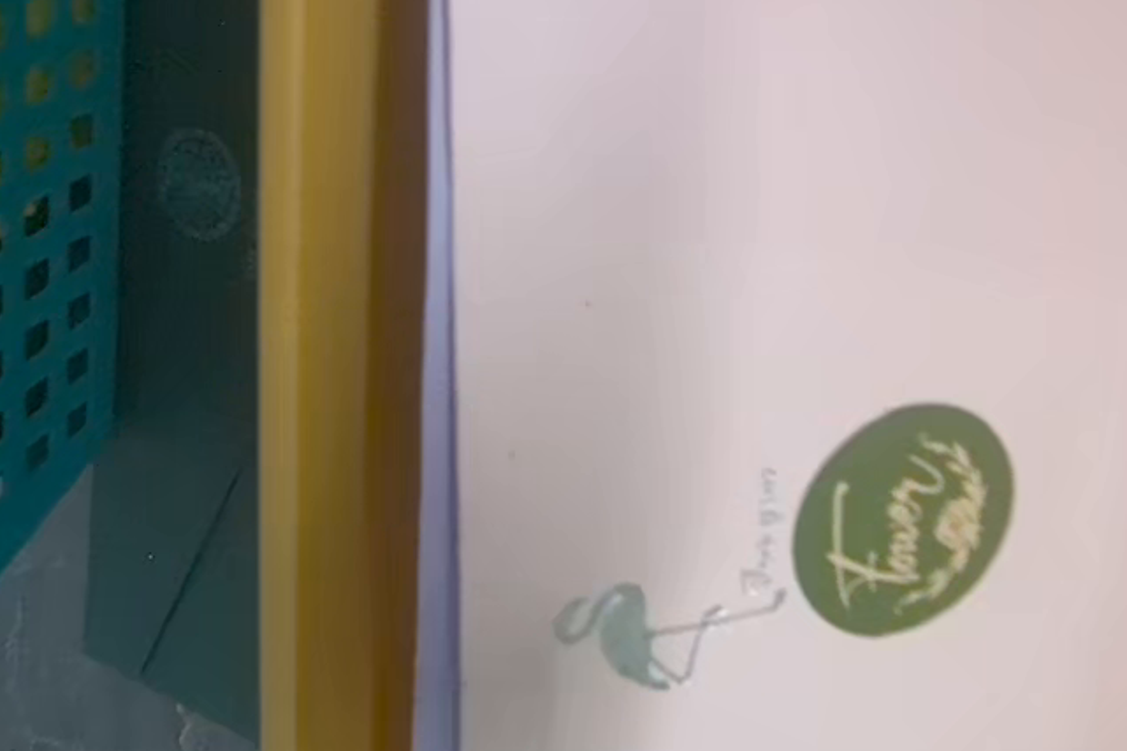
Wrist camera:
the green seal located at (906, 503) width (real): 3cm.
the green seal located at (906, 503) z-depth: 15cm.
